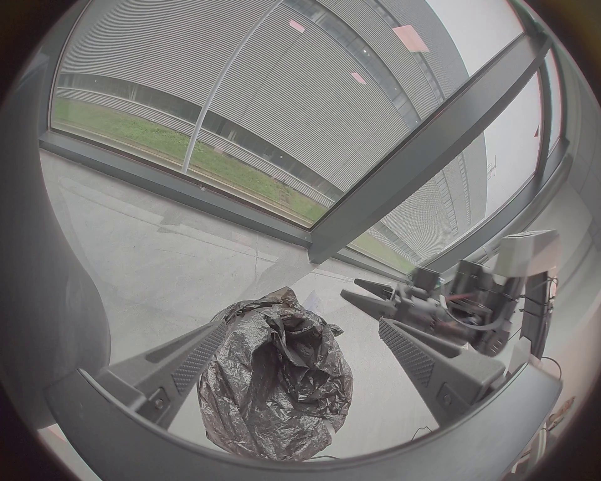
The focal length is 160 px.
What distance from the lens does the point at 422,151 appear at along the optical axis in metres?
0.414

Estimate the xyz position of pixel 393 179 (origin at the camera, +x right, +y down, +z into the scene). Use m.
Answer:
(0.320, -0.217, 0.496)

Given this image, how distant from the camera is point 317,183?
2.012 ft

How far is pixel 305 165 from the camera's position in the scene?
54.9 cm

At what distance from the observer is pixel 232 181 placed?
543 millimetres

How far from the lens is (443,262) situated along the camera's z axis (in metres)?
1.323

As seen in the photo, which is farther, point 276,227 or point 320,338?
point 276,227

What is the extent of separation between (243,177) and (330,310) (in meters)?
0.626

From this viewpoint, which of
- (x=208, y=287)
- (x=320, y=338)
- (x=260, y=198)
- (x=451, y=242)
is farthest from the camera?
(x=451, y=242)

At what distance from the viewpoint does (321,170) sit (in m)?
0.570

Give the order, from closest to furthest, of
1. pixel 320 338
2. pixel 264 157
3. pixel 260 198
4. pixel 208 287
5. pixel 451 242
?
pixel 320 338
pixel 208 287
pixel 264 157
pixel 260 198
pixel 451 242

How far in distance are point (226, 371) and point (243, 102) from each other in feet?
1.884

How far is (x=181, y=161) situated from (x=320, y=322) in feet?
2.039

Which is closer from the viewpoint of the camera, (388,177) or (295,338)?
(295,338)

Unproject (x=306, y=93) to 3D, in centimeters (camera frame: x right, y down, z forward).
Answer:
(1.6, -41.3, 35.5)

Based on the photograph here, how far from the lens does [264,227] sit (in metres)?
0.625

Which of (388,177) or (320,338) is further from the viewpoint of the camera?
(388,177)

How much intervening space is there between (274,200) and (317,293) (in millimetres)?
420

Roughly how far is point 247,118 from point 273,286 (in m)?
0.536

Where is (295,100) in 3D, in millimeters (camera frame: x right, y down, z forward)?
(-15, -400, 368)

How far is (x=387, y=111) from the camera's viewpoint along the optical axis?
1.312 ft

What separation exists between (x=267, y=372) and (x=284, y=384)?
0.156 ft

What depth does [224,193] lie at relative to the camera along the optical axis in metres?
0.556
